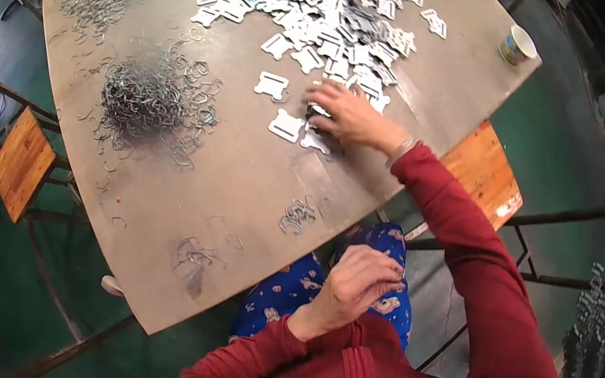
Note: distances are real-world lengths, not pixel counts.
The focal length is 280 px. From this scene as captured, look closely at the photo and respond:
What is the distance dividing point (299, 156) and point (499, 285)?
35.2 cm

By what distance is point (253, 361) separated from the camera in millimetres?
324

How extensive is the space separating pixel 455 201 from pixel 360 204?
17.7 centimetres

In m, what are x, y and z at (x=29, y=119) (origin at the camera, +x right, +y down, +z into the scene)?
(-0.853, -0.206, 0.557)

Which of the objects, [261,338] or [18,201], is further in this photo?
[18,201]

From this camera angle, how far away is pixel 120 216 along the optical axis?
0.418m

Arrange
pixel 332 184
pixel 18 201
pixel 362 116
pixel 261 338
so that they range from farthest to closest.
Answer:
pixel 18 201, pixel 332 184, pixel 362 116, pixel 261 338

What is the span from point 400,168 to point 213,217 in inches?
11.48

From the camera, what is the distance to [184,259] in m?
0.423

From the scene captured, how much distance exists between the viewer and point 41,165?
55.8 cm

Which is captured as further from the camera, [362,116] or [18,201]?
[18,201]

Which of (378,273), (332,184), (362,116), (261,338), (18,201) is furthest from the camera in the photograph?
(18,201)

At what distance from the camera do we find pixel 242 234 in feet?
1.439

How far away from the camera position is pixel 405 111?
490mm

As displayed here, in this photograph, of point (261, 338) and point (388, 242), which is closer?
point (261, 338)

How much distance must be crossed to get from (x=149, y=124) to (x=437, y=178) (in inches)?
17.88

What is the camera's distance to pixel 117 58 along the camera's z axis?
453 millimetres

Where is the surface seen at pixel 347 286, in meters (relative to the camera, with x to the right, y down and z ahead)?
(0.053, 0.109, 0.304)

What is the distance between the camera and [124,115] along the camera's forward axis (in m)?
0.393

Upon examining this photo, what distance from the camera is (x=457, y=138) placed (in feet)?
1.628

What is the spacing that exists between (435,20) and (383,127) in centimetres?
39.9

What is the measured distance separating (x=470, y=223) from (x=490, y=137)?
1.811 feet

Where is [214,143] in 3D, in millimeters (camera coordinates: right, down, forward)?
(-146, -76, 452)
